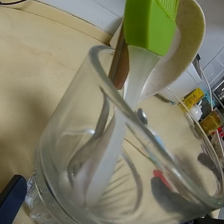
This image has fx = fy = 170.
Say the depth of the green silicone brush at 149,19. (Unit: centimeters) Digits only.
4.9
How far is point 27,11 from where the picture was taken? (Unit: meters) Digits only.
0.386
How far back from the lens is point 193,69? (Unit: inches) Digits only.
16.5
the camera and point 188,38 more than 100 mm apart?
no
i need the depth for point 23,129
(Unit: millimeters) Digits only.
140
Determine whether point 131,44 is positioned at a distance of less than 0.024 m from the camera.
no
